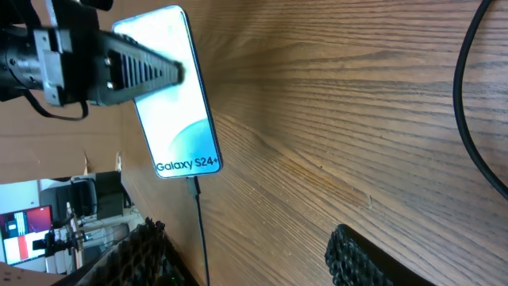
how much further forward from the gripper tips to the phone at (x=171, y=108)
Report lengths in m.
The forward offset of the phone at (x=171, y=108) from the gripper's fingertips along the approach axis is 0.167 m.
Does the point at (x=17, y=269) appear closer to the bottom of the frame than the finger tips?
Yes.
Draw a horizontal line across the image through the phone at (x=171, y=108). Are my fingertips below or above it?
The fingertips appear below the phone at (x=171, y=108) in the image.
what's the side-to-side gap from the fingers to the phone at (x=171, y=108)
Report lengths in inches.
The off-center distance of the phone at (x=171, y=108) from the gripper centerline is 3.1 in to the left.
